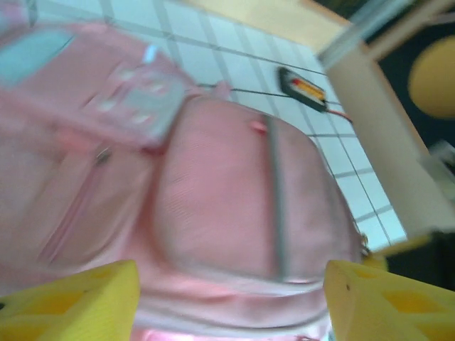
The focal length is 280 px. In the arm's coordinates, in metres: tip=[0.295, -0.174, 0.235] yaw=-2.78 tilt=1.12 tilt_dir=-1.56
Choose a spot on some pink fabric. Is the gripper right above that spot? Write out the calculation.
Pink fabric: pixel (234, 213)
Where the gripper would land: (85, 315)
Offset right in the image ≈ 0.079 m
Offset up in the image ≈ 0.077 m
Image right, in the arm's axes = (cos(yaw), sin(yaw)) = (cos(-2.78), sin(-2.78)) = (-0.935, -0.354)
Image up, in the arm's axes = (-sin(yaw), cos(yaw)) = (0.354, -0.935)
Move = offset right × image right + offset up × image up = 0.079 × (-0.935, -0.354) + 0.077 × (0.354, -0.935) = (-0.047, -0.100) m
New position = tip + move = (0.295, -0.174) + (-0.047, -0.100) = (0.248, -0.274) m
Length of the move = √((-0.047)² + (-0.100)²) = 0.110 m
Lined up (within 0.02 m)? 0.110 ≥ 0.02, so no
